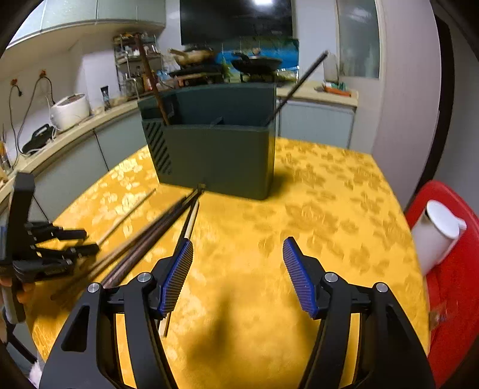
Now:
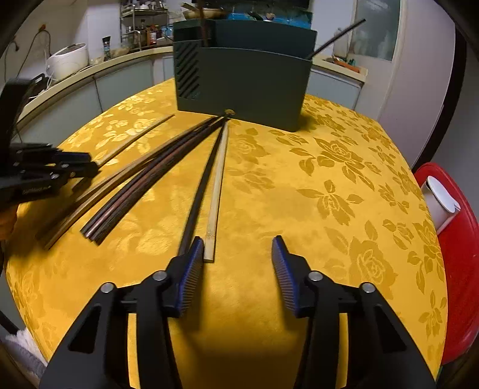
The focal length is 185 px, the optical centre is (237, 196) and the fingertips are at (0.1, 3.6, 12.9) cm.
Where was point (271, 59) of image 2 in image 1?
[227, 135]
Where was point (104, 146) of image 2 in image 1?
[98, 223]
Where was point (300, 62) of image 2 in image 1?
[255, 134]
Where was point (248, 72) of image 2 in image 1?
[209, 149]
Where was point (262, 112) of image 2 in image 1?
[231, 184]
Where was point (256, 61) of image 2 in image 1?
[213, 138]
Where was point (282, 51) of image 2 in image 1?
[239, 121]
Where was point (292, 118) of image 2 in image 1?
[258, 189]
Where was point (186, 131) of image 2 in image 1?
[162, 213]
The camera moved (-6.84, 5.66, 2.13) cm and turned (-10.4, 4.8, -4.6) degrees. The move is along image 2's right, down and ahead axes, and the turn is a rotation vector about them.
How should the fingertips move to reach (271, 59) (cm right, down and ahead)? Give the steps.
Match in image 1: (227, 135)
Lens distortion: too large to triangulate
Depth ≈ 18.6 cm
Right of the camera ≈ 4.3 cm
Down from the camera ≈ -17.7 cm
From the fingertips = (right, down, depth) - fingertips = (4.3, -17.7, 18.6) - (0.1, 3.6, 12.9) = (4.2, -21.3, 5.7) cm
Would closing now pinch that exact spot? no
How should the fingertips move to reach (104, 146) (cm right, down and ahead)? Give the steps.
Match in image 1: (98, 223)
Lens distortion: too large to triangulate
Depth ≈ 21.3 cm
Right of the camera ≈ -19.9 cm
Down from the camera ≈ -7.5 cm
From the fingertips = (right, down, depth) - fingertips = (-19.9, -7.5, 21.3) - (0.1, 3.6, 12.9) = (-20.0, -11.1, 8.4) cm
Would closing now pinch that exact spot? no
